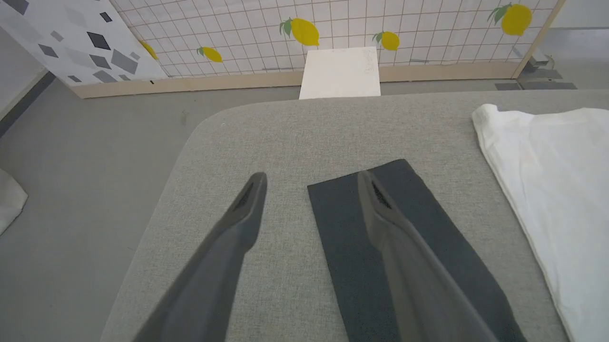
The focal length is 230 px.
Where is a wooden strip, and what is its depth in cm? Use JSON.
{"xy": [538, 41], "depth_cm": 64.9}
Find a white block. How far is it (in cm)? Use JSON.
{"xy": [341, 69], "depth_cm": 70.2}
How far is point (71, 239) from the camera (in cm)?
73.5
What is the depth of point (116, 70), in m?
0.94
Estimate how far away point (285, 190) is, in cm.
26.3
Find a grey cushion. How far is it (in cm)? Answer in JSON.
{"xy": [307, 140], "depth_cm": 30.1}
